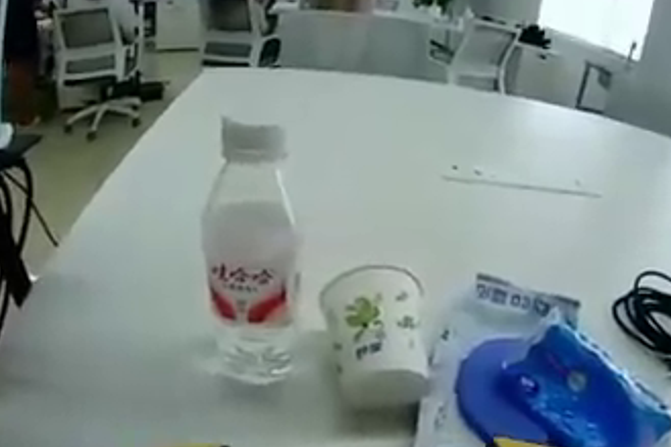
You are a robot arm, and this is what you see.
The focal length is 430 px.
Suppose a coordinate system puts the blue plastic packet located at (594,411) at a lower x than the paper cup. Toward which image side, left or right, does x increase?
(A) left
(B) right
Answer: A
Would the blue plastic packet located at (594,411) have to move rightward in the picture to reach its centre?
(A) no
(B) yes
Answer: A
